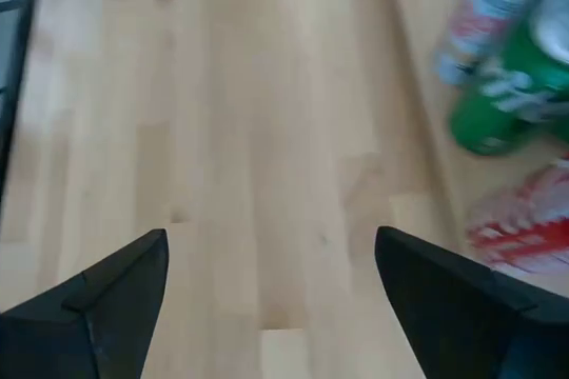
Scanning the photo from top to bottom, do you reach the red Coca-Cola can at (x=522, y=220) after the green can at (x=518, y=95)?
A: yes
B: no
A: yes
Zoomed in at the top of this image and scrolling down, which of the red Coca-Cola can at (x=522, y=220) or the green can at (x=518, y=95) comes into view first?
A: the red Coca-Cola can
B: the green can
B: the green can
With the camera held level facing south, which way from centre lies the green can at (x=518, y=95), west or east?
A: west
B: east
A: west
